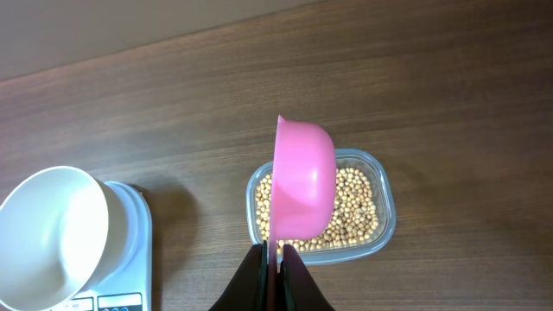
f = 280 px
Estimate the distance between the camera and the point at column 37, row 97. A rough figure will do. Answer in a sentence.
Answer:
It's 54 centimetres away.
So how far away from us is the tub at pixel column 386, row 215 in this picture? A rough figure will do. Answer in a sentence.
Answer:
The camera is 30 centimetres from the tub at pixel column 386, row 215.
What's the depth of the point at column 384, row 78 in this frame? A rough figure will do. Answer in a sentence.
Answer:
Its depth is about 42 centimetres.
